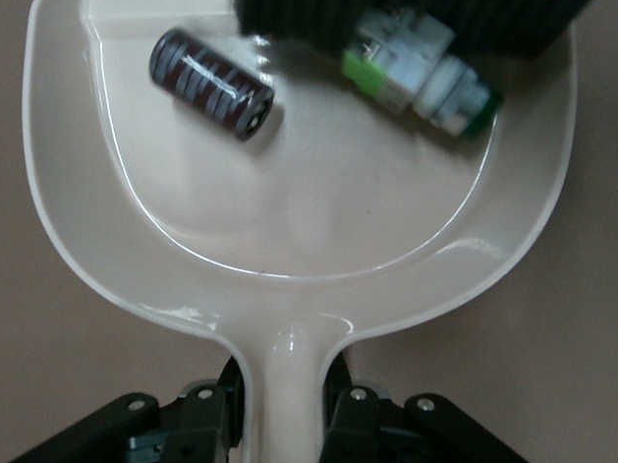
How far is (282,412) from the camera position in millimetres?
126

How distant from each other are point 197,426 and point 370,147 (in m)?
0.14

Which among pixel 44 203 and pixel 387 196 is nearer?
pixel 44 203

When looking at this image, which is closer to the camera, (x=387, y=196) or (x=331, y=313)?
(x=331, y=313)

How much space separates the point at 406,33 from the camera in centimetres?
15.8

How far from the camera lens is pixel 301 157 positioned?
0.628ft

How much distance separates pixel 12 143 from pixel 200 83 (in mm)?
119

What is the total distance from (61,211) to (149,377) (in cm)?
11.0

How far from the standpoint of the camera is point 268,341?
0.14 m

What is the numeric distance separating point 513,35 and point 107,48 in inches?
7.52

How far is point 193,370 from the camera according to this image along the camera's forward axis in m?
0.21

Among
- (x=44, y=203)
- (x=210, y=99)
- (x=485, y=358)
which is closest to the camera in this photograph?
(x=44, y=203)

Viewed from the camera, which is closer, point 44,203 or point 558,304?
point 44,203

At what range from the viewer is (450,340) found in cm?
20.1

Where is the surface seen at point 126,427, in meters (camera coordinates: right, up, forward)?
(-0.048, -0.052, 0.100)

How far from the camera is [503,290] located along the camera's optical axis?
7.74 inches

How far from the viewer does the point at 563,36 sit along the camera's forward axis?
6.12 inches

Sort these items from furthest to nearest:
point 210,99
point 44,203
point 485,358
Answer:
1. point 485,358
2. point 210,99
3. point 44,203

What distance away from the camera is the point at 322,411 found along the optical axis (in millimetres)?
126

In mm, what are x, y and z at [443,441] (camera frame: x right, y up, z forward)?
(34, -53, 95)

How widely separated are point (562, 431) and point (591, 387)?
2.8 cm

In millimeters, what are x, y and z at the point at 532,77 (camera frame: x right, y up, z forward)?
(100, 69, 169)

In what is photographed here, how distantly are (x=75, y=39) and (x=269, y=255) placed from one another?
0.473 ft
